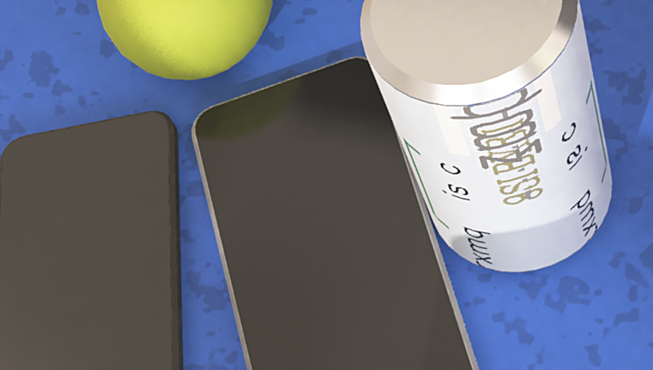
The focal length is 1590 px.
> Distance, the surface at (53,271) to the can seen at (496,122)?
21 centimetres
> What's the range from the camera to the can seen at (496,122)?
47 centimetres
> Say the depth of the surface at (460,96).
46 centimetres
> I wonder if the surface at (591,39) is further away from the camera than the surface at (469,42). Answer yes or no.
yes
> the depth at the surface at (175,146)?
62 centimetres
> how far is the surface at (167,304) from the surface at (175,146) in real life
7 centimetres
